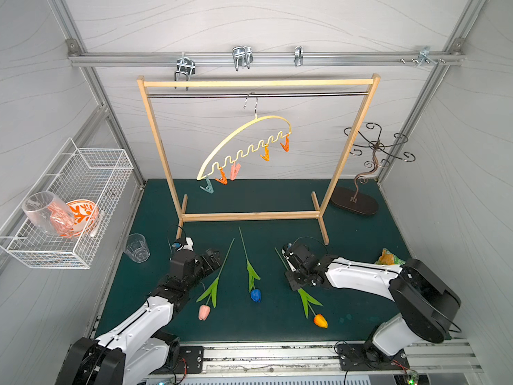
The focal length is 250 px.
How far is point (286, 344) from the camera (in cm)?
78.8
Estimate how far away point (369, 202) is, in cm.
113.9
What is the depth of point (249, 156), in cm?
80.4
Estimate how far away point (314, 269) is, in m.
0.668
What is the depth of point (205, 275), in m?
0.787
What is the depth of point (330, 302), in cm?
85.6
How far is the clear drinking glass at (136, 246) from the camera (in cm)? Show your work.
Edges: (136, 232), (136, 261)
True size ≈ 11.0 cm
Apparent size = 261 - 232 = 29 px
Depth = focal length * true size / apparent size = 250 * 11.0 / 29 = 94.8 cm
